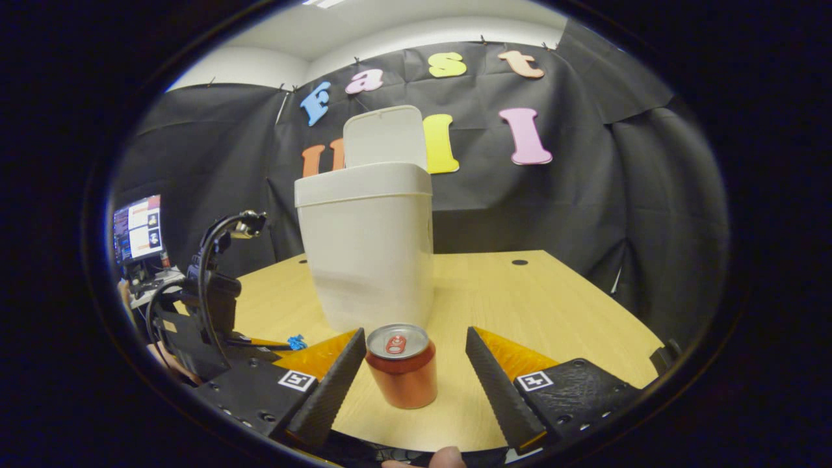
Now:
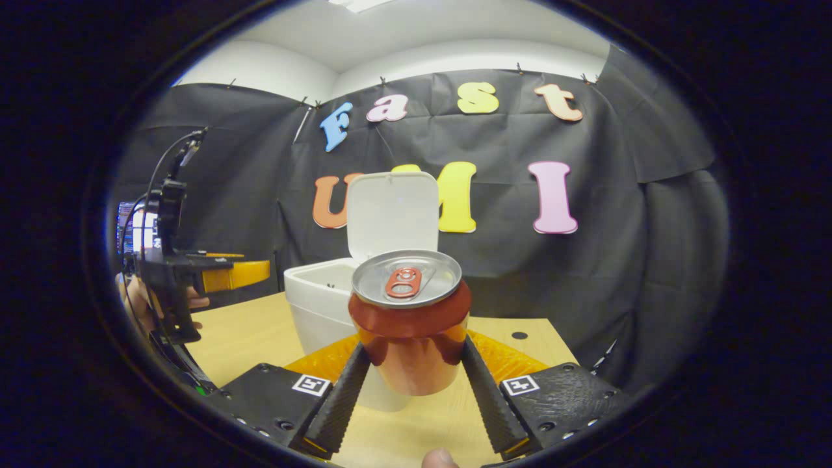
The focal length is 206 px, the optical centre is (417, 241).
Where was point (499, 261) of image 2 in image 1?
[486, 195]
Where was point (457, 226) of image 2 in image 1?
[442, 167]
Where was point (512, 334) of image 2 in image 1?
[512, 261]
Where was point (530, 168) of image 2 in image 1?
[501, 113]
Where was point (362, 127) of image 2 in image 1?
[342, 100]
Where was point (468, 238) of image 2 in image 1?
[453, 176]
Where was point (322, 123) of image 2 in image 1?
[302, 103]
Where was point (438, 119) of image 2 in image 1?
[413, 84]
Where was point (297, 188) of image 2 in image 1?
[284, 163]
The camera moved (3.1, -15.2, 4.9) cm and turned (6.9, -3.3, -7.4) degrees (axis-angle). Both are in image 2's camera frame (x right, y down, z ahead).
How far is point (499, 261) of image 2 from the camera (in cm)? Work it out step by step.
In image 1: (486, 195)
Lens distortion: too large to triangulate
Depth ~ 67.4 cm
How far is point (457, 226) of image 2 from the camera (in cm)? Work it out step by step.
In image 1: (442, 167)
Lens distortion: too large to triangulate
Depth ~ 73.5 cm
